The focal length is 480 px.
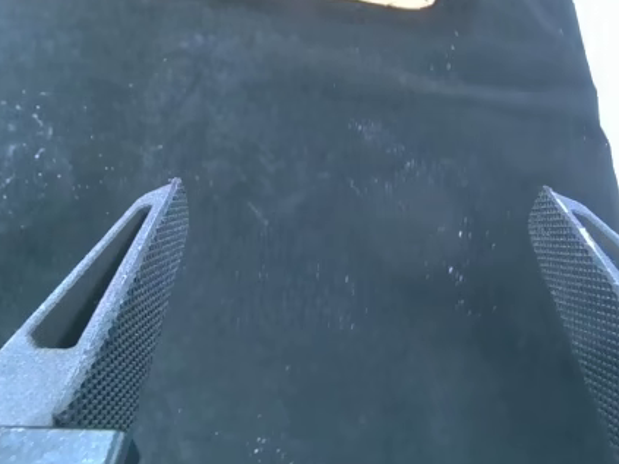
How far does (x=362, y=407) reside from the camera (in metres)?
0.28

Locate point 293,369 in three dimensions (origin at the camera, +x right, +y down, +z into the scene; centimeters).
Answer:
(-0.9, 8.2, 28.5)

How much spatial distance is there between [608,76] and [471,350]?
0.29 meters

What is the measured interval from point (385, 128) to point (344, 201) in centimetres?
7.3

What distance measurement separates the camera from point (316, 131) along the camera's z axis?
35.6 cm

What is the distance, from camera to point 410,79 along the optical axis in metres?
0.38

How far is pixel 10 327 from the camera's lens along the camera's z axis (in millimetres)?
277

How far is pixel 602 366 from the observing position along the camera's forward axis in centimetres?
9.7

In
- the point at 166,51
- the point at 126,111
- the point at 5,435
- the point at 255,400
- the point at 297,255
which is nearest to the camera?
the point at 5,435

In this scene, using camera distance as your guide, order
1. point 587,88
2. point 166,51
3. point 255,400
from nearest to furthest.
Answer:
point 255,400
point 166,51
point 587,88

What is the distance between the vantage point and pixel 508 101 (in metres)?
0.39

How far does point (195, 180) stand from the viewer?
329 millimetres

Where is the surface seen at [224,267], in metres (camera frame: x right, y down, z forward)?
(-0.054, 0.022, 0.307)

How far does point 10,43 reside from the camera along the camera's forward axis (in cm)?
35.4

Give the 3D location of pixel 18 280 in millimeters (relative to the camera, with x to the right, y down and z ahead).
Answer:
(-175, 29, 289)

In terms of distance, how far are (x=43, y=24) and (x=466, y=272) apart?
0.37m

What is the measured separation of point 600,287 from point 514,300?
0.777ft

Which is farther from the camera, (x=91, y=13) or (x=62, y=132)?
(x=91, y=13)

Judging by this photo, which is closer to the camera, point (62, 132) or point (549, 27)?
point (62, 132)

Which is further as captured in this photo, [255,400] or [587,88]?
[587,88]

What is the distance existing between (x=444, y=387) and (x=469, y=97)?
231 millimetres

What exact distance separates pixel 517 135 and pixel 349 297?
0.20 meters

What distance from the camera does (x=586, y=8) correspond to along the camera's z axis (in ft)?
1.44
